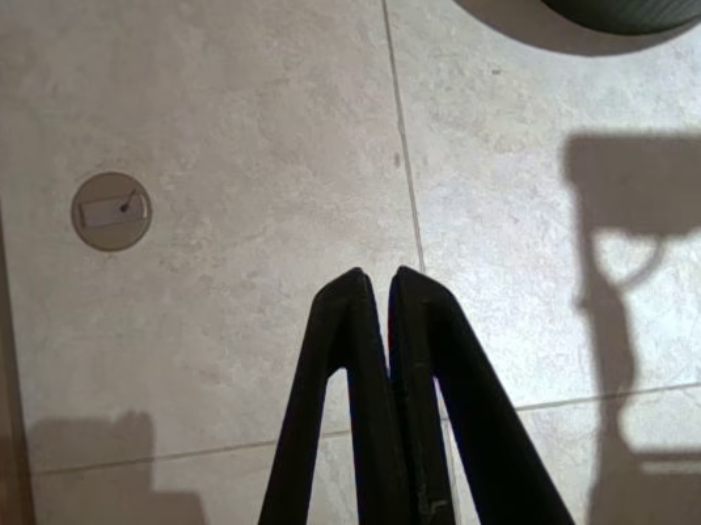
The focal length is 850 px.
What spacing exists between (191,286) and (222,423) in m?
0.102

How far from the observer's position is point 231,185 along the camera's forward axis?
0.638 metres

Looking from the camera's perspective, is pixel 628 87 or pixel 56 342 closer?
pixel 56 342

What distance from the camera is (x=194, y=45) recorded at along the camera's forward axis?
0.654 meters

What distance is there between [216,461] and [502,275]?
0.249 meters

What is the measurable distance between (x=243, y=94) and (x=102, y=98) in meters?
0.104

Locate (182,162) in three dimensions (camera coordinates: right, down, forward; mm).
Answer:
(-128, -72, 638)

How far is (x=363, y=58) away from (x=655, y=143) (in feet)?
0.749

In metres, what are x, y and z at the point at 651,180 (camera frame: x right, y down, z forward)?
(0.221, -0.060, 0.664)

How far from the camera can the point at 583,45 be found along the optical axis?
67.7 cm

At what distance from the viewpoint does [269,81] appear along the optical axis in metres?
0.654

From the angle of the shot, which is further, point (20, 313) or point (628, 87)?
point (628, 87)

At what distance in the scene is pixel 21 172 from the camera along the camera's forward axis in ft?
2.055

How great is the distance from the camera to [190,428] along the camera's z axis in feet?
1.990

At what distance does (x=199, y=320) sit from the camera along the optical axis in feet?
2.034

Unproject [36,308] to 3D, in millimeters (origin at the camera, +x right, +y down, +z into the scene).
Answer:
(-231, 34, 611)

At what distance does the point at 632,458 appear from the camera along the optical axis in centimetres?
62.9

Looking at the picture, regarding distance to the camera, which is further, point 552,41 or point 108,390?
point 552,41

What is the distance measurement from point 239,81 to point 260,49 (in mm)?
30

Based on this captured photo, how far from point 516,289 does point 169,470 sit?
0.936 feet

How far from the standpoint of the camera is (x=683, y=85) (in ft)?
2.226
